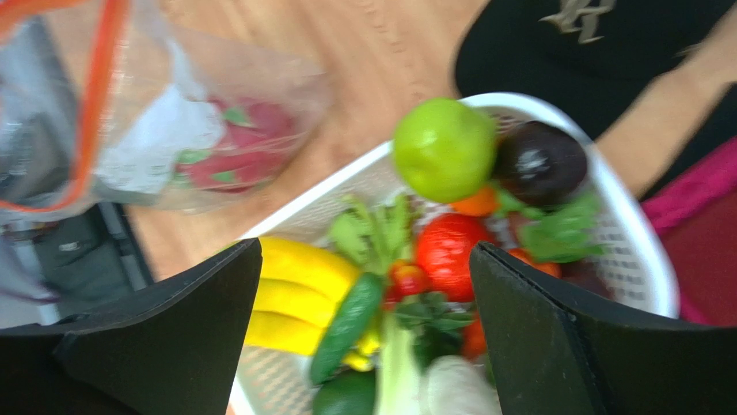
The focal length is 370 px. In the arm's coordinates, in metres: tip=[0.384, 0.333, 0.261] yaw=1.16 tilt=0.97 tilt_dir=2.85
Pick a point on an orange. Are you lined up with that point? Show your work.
Orange: pixel (479, 205)
Going straight down, the gripper lands at: (404, 241)
Gap right in the picture ≈ 0.067 m
Gap up in the picture ≈ 0.030 m
Picture right, in the arm's axes = (cos(yaw), sin(yaw)) = (cos(1.16), sin(1.16)) = (0.399, 0.917)
Picture up, in the arm's axes = (-sin(yaw), cos(yaw)) = (-0.917, 0.399)
Move = gap right * picture right + gap up * picture up = 0.067 * (0.399, 0.917) + 0.030 * (-0.917, 0.399) = (-0.001, 0.073) m
New position = tip + move = (0.384, 0.333) + (-0.001, 0.073) = (0.383, 0.406) m
Length of the move = sqrt((-0.001)^2 + 0.073^2) = 0.073 m
Lined up (within 0.02 m)? 0.073 >= 0.02, so no
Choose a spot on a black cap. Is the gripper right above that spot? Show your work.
Black cap: pixel (574, 52)
Going straight down, the gripper lands at: (404, 241)
Gap right in the picture ≈ 0.149 m
Gap up in the picture ≈ 0.158 m
Picture right, in the arm's axes = (cos(yaw), sin(yaw)) = (cos(1.16), sin(1.16)) = (0.399, 0.917)
Picture up, in the arm's axes = (-sin(yaw), cos(yaw)) = (-0.917, 0.399)
Move = gap right * picture right + gap up * picture up = 0.149 * (0.399, 0.917) + 0.158 * (-0.917, 0.399) = (-0.085, 0.200) m
New position = tip + move = (0.384, 0.333) + (-0.085, 0.200) = (0.299, 0.533) m
Length of the move = sqrt((-0.085)^2 + 0.200^2) = 0.217 m
Lined up (within 0.02 m)? 0.217 >= 0.02, so no
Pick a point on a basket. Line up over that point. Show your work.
Basket: pixel (272, 391)
Going straight down, the gripper lands at: (404, 241)
Gap right in the picture ≈ -0.123 m
Gap up in the picture ≈ -0.138 m
Picture right, in the arm's axes = (cos(yaw), sin(yaw)) = (cos(1.16), sin(1.16)) = (0.399, 0.917)
Picture up, in the arm's axes = (-sin(yaw), cos(yaw)) = (-0.917, 0.399)
Move = gap right * picture right + gap up * picture up = -0.123 * (0.399, 0.917) + (-0.138) * (-0.917, 0.399) = (0.077, -0.168) m
New position = tip + move = (0.384, 0.333) + (0.077, -0.168) = (0.461, 0.165) m
Length of the move = sqrt(0.077^2 + (-0.168)^2) = 0.185 m
Lined up already (within 0.02 m)? 0.185 >= 0.02, so no
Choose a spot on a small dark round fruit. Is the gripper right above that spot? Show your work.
Small dark round fruit: pixel (541, 169)
Going straight down, the gripper lands at: (404, 241)
Gap right in the picture ≈ 0.099 m
Gap up in the picture ≈ 0.048 m
Picture right, in the arm's axes = (cos(yaw), sin(yaw)) = (cos(1.16), sin(1.16)) = (0.399, 0.917)
Picture up, in the arm's axes = (-sin(yaw), cos(yaw)) = (-0.917, 0.399)
Move = gap right * picture right + gap up * picture up = 0.099 * (0.399, 0.917) + 0.048 * (-0.917, 0.399) = (-0.005, 0.110) m
New position = tip + move = (0.384, 0.333) + (-0.005, 0.110) = (0.379, 0.443) m
Length of the move = sqrt((-0.005)^2 + 0.110^2) = 0.110 m
Lined up (within 0.02 m)? 0.110 >= 0.02, so no
